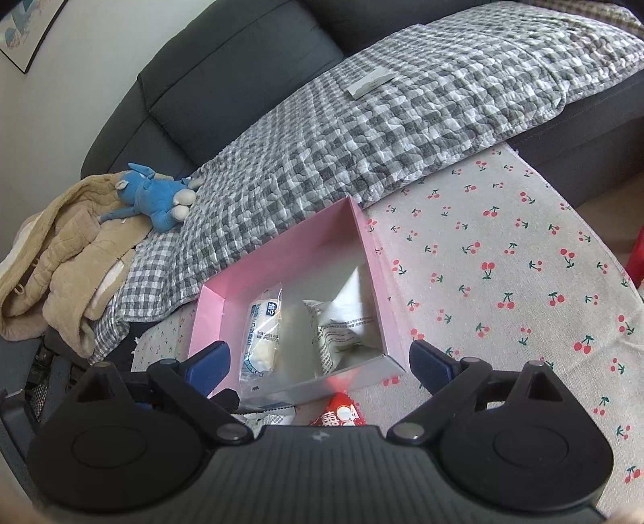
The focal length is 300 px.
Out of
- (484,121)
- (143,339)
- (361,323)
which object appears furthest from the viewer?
(143,339)

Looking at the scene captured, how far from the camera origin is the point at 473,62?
28.8 cm

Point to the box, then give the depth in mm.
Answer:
(290, 258), 388 mm

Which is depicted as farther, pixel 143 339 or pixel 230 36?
pixel 230 36

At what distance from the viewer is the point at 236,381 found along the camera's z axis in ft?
1.10

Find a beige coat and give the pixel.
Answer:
[64,258]

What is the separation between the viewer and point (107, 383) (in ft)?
0.23

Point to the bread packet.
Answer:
[261,327]

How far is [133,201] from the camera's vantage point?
0.77 meters

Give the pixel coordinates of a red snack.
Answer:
[341, 415]

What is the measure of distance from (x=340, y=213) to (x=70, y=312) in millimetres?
789

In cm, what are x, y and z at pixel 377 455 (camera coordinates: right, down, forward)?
(1.1, 3.5, 4.9)

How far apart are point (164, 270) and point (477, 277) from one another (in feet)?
2.06

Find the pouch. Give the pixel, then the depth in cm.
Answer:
(345, 323), 23.3 cm

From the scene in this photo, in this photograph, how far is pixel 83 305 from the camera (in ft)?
2.07

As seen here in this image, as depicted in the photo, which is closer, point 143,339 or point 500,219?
point 500,219

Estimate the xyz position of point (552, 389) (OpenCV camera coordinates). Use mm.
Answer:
(69, 34, 63)

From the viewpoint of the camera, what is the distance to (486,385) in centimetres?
7.5

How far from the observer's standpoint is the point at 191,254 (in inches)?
19.87

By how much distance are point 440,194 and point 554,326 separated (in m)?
0.19

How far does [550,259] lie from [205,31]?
97.6 cm

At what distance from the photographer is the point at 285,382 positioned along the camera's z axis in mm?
289
